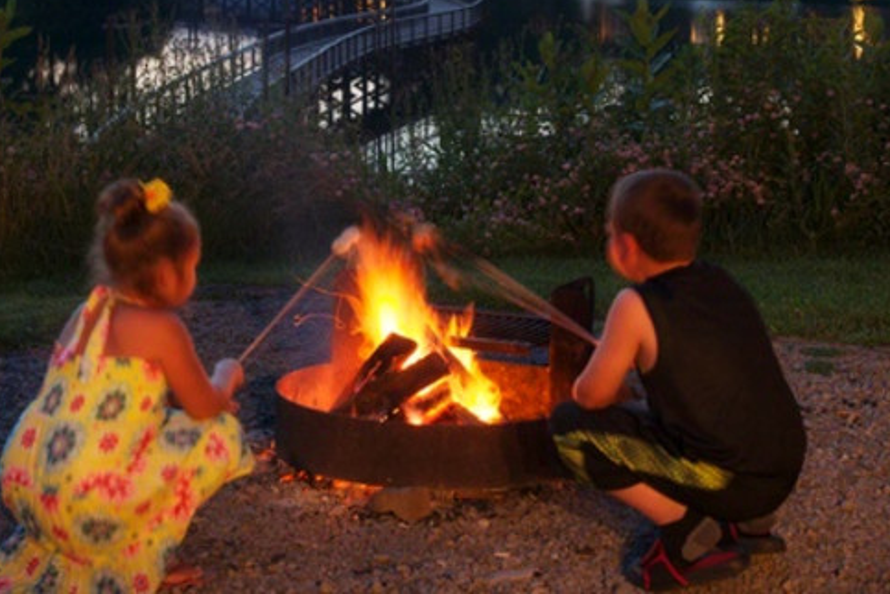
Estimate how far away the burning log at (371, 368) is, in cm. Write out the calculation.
Endpoints: (407, 337), (336, 410)
True size ≈ 31.7 cm
Size in the image = √((407 − 336)² + (410 − 337)²) = 102 px
Focal length ≈ 1520 px
Distance = focal length × true size / size in the image = 1520 × 31.7 / 102 = 472.4 cm
